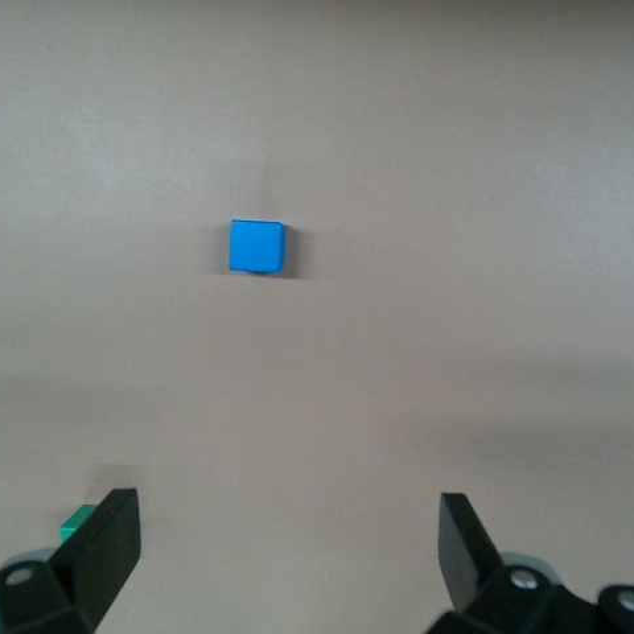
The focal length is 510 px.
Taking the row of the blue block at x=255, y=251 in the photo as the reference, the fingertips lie below it.
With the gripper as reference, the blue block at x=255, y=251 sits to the left.
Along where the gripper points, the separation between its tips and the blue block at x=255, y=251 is 34.1 cm.
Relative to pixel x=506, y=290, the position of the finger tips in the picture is lower.
